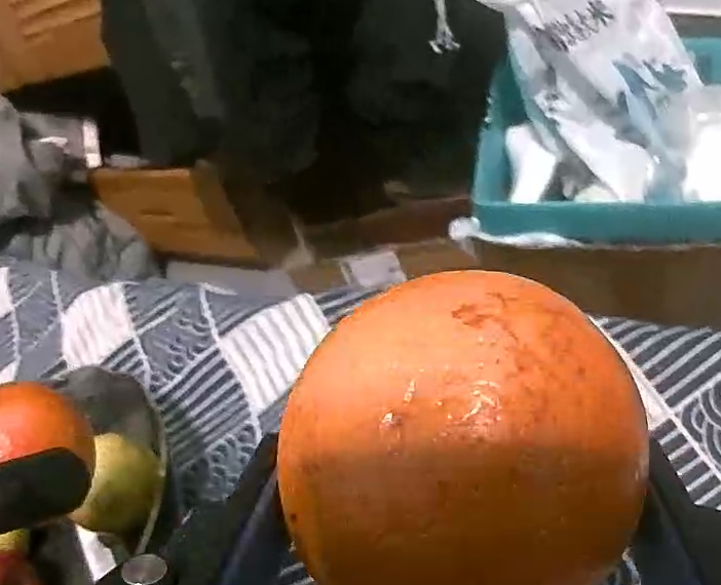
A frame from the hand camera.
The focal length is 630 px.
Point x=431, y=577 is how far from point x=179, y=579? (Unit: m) 0.035 m.
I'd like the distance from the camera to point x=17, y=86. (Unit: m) 0.986 m.
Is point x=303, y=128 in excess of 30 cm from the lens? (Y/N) Y.
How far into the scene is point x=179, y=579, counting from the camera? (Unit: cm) 7.8 cm.
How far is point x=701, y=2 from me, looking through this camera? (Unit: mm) 597 mm.
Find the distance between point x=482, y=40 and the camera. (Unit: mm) 618 mm.
